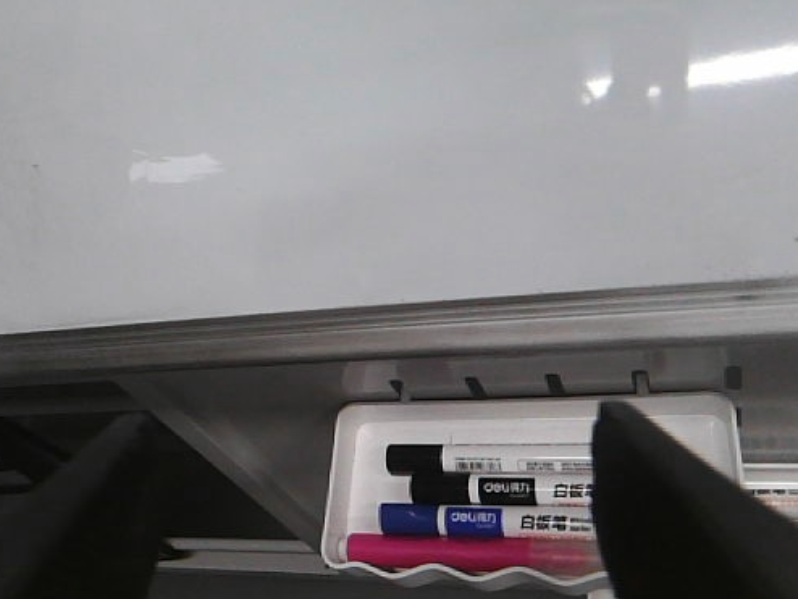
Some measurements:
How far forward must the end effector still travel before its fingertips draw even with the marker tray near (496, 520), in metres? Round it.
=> Close to 0.21 m.
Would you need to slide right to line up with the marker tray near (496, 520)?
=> yes
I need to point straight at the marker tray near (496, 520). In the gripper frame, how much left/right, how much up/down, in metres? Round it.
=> Go 0.06 m right and 0.18 m down.
